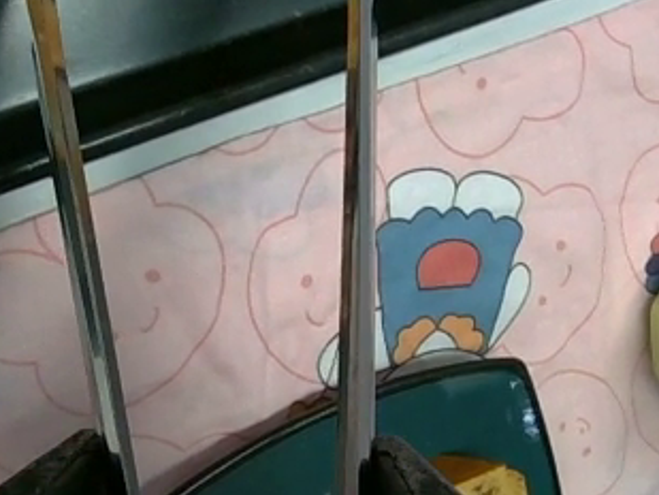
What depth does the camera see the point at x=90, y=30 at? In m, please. 0.222
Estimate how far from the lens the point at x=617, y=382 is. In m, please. 0.344
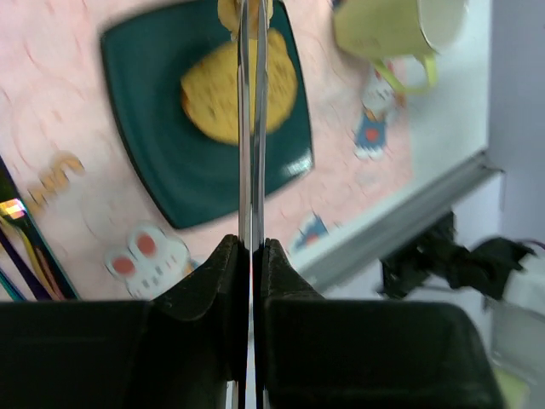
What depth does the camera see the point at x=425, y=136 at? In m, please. 0.515
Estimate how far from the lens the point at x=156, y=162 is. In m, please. 0.273
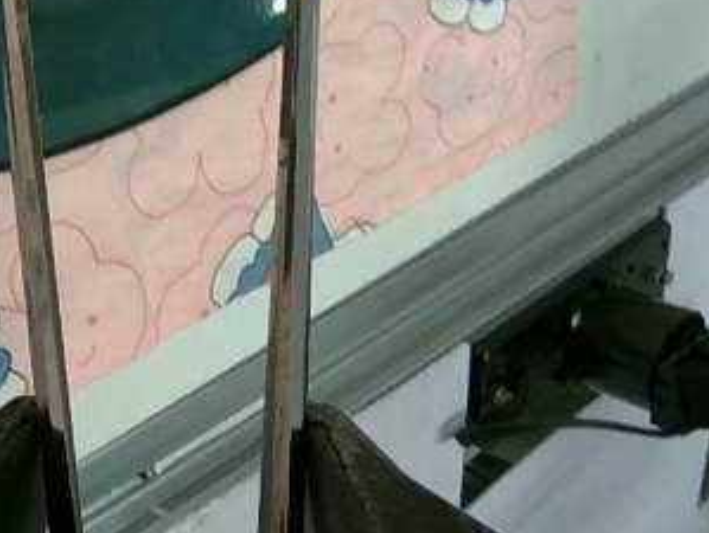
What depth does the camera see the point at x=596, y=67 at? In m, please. 0.522
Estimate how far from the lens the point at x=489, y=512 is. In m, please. 0.587
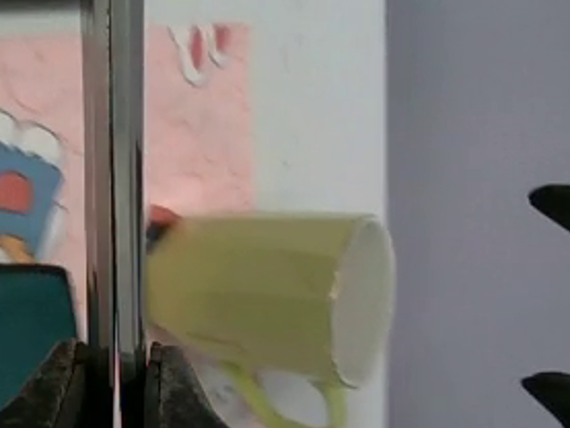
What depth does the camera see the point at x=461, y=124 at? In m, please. 0.765
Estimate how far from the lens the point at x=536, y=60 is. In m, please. 0.731
